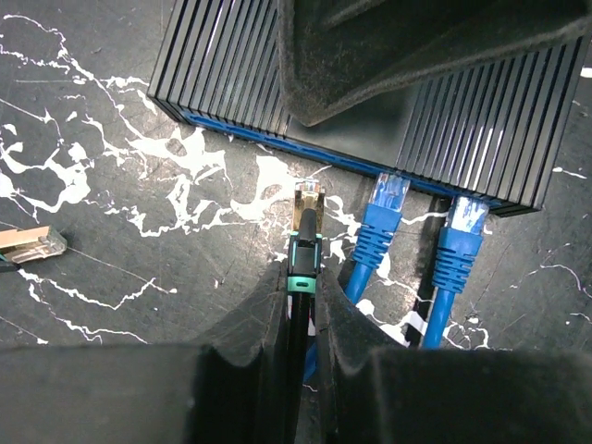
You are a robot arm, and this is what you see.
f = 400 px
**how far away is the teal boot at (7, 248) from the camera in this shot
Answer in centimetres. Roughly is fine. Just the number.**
15

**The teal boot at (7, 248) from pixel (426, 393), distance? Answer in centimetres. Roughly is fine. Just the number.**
17

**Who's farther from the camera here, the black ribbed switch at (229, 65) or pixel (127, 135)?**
pixel (127, 135)

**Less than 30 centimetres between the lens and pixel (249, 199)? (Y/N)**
Y.

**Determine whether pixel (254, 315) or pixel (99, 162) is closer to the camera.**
pixel (254, 315)

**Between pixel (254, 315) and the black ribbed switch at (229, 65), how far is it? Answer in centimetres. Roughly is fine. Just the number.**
9

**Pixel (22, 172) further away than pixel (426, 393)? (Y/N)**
Y.

